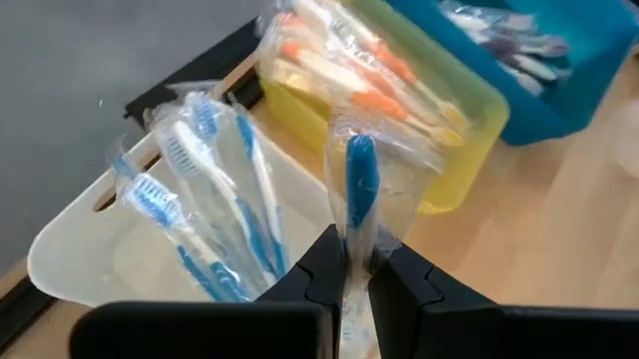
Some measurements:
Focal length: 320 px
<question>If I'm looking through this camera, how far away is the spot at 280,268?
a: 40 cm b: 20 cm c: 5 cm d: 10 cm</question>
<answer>b</answer>
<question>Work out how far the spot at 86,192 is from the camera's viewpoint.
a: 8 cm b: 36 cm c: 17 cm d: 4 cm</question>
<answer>c</answer>
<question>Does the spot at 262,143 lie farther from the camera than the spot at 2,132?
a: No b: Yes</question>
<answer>a</answer>
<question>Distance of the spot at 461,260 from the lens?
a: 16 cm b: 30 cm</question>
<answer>b</answer>
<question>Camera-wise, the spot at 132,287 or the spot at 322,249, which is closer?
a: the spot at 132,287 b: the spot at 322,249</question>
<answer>b</answer>
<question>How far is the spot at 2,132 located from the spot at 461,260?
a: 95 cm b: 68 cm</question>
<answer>a</answer>
